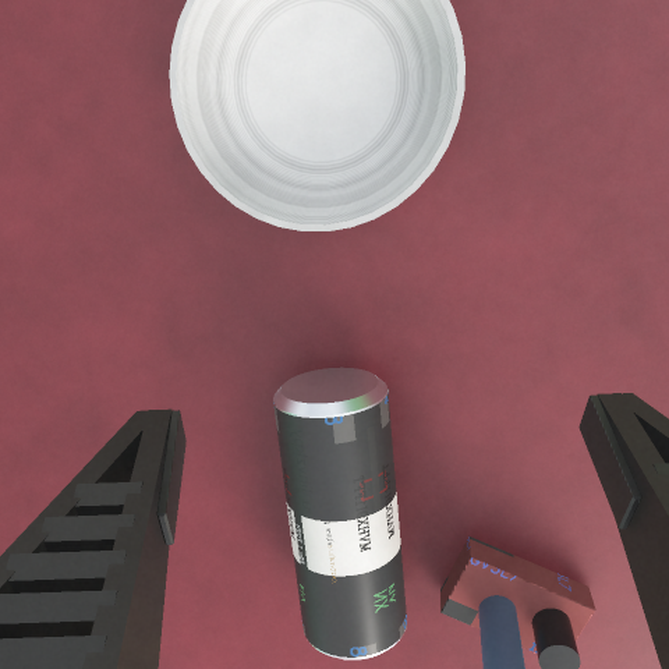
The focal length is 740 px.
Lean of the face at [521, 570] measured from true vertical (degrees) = 1 degree
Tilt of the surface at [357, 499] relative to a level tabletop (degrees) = 25 degrees
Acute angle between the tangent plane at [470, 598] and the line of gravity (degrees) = 90 degrees
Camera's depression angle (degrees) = 71 degrees
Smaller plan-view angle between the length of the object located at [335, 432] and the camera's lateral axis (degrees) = 84 degrees
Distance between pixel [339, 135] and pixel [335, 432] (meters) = 0.131 m
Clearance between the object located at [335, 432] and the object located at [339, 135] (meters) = 0.070 m
